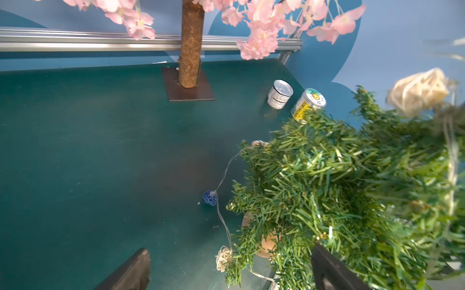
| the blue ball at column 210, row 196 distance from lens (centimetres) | 36.1 |
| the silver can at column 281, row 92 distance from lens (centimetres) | 54.7 |
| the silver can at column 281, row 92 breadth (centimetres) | 6.9 |
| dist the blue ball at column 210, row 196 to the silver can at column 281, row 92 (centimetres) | 40.5 |
